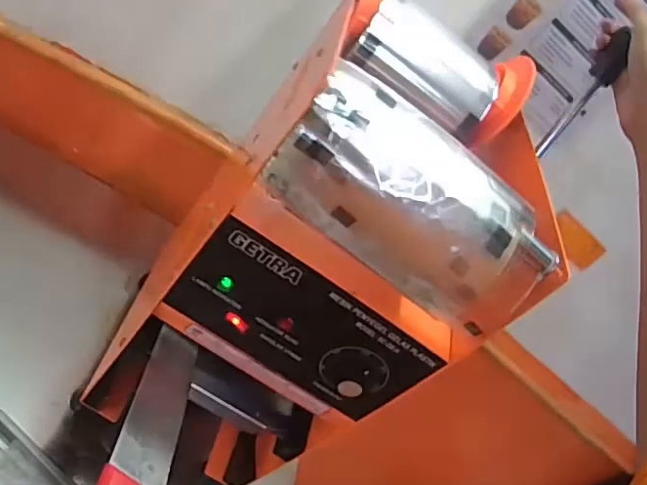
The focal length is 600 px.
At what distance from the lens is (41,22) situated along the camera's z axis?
689 mm

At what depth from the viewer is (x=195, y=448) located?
681 mm

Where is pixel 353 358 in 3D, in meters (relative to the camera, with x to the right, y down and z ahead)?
(0.025, 0.087, 0.457)

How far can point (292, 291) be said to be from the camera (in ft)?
1.407

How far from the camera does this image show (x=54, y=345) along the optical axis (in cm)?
86.7

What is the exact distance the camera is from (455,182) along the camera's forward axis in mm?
347

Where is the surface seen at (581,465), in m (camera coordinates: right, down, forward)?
(0.652, 0.503, 1.284)

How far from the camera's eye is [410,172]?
336mm

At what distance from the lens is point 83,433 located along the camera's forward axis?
1.967 ft

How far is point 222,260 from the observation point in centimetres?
42.3

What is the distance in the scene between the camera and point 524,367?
95.3 cm
